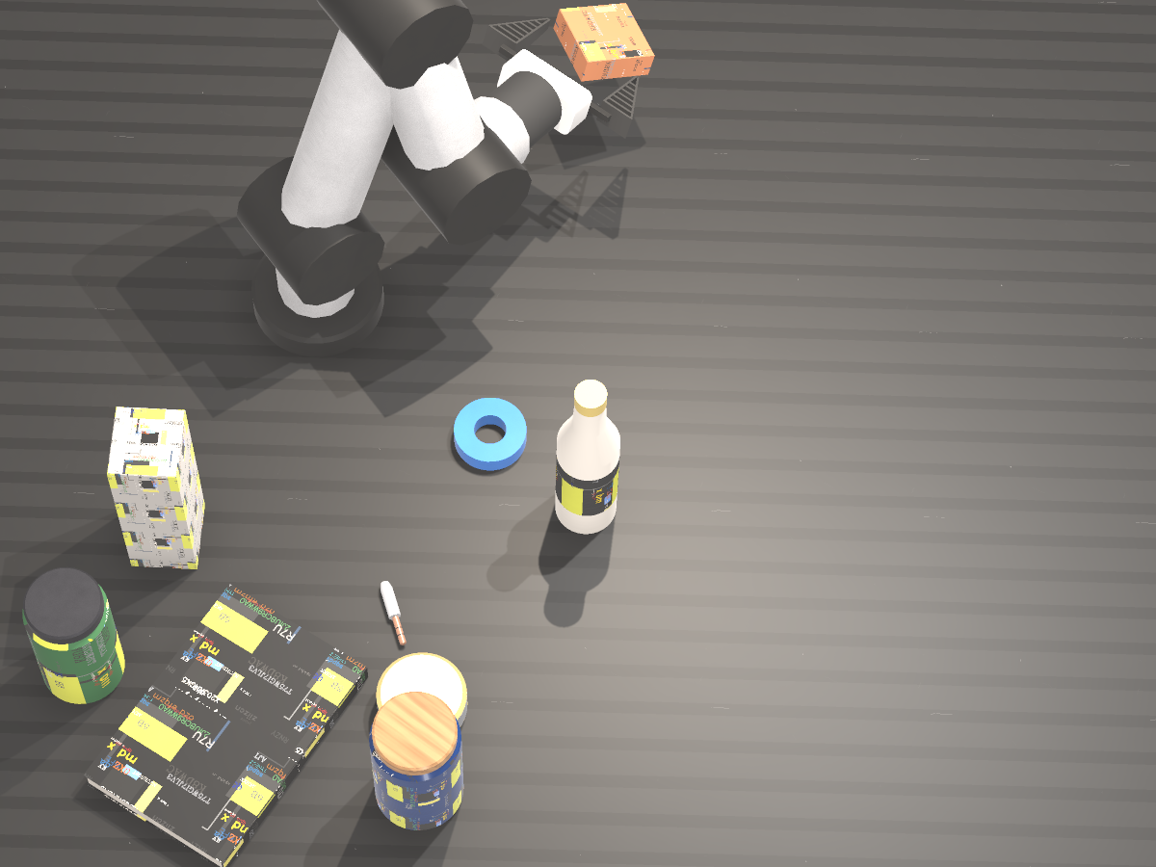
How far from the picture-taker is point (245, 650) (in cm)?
282.0

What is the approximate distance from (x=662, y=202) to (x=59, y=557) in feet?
2.356

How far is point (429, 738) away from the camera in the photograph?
2647mm

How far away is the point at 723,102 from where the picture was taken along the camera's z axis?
314.8cm

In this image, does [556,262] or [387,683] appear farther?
[556,262]

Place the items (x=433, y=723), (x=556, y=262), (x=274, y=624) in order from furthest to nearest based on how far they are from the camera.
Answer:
(x=556, y=262) → (x=274, y=624) → (x=433, y=723)

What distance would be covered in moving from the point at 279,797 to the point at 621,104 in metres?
0.750

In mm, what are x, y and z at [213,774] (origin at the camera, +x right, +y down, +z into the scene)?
(-337, 315, 2761)

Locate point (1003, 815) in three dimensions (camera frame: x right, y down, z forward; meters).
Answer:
(0.396, 0.356, 2.782)

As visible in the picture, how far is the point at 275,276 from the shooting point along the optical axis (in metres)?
2.998

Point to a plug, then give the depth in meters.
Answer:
(392, 609), 2.856 meters

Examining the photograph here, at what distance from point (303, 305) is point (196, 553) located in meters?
0.275

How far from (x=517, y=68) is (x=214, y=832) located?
790 millimetres

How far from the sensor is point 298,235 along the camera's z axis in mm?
2849

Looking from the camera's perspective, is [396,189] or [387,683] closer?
[387,683]

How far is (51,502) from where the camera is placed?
291.5cm

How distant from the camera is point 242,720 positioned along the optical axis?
278.7cm

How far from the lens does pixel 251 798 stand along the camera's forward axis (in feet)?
9.026
